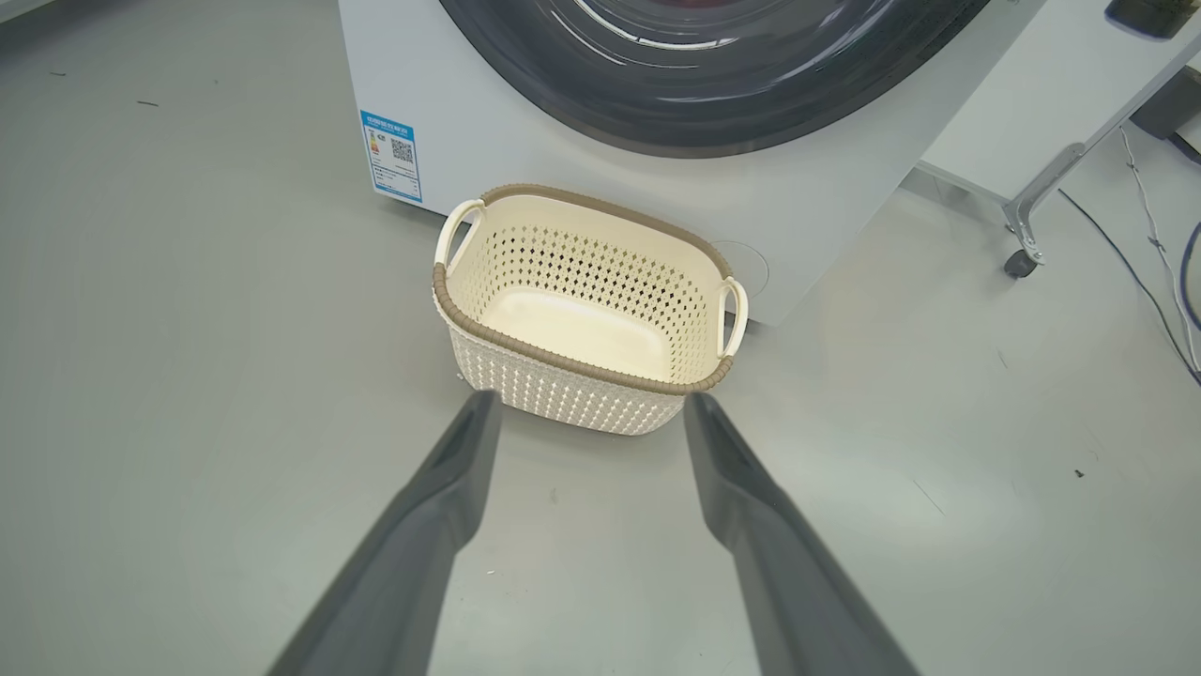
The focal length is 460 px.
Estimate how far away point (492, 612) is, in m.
0.402
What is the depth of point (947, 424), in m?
0.676
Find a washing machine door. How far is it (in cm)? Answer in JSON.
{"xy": [712, 123], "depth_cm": 40.0}
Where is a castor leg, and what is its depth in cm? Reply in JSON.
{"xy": [1023, 253], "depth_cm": 95.6}
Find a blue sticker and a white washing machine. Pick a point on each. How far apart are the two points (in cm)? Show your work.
Blue sticker: at (388, 155), depth ≈ 55.8 cm
White washing machine: at (825, 196), depth ≈ 47.9 cm
Difference in the image plane ≈ 50.3 cm
Depth difference = 55.8 - 47.9 = 7.9 cm
Distance = √(difference in the image plane² + depth difference²) = √(50.3² + 7.9²) = 50.9 cm
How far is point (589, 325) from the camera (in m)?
0.612
